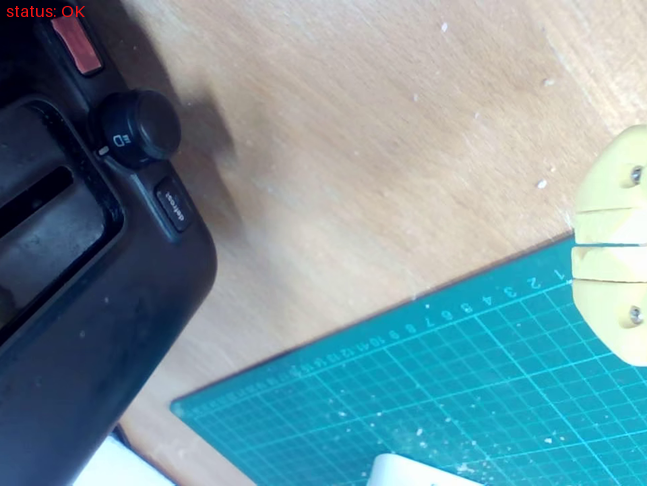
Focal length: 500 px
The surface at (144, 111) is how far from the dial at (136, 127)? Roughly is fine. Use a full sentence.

Going straight from the dial at (136, 127) to the surface at (144, 111) covers 10 mm.

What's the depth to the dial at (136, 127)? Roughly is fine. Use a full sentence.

Relative to the camera, the dial at (136, 127) sits at a depth of 227 mm.

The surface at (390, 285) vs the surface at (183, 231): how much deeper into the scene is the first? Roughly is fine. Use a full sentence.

With the surface at (183, 231) set to zero depth, the surface at (390, 285) sits at 51 mm.

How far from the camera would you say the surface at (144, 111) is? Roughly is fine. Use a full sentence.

The surface at (144, 111) appears at a camera distance of 231 mm.

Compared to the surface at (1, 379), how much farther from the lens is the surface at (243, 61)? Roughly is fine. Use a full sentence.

The depth gap between the surface at (1, 379) and the farther surface at (243, 61) is 90 mm.

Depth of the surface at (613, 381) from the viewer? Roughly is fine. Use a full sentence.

Along the camera's viewing axis, the surface at (613, 381) is 312 mm out.

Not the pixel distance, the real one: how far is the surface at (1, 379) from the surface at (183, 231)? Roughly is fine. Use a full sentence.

The distance separating the surface at (1, 379) and the surface at (183, 231) is roughly 120 mm.

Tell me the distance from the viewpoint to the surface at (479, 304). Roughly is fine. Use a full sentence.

By my estimate, the surface at (479, 304) is 309 mm from the camera.

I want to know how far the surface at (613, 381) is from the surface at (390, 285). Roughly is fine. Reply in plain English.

Straight-line distance, the surface at (613, 381) to the surface at (390, 285): 143 mm.

